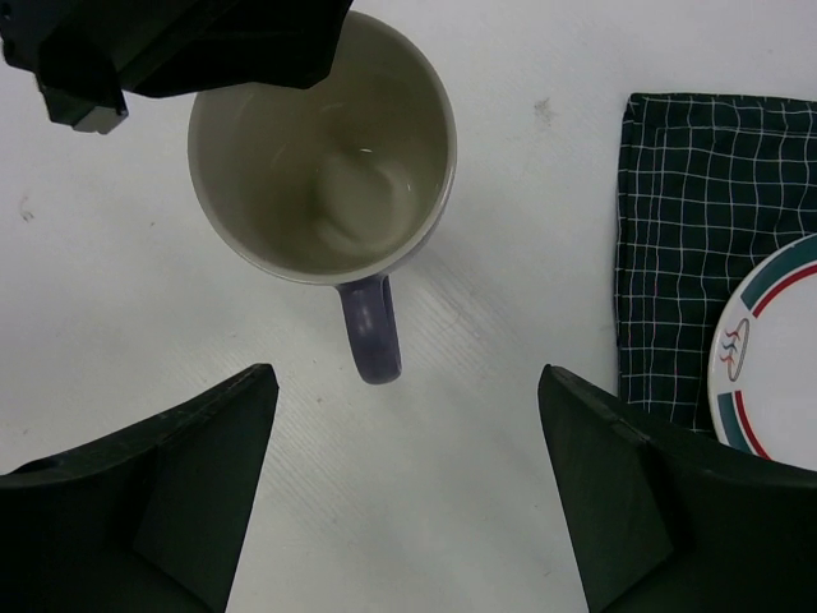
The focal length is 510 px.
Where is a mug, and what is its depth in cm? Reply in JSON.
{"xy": [319, 153], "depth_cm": 19.5}
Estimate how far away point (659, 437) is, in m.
0.088
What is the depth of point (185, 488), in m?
0.091
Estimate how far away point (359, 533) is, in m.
0.321
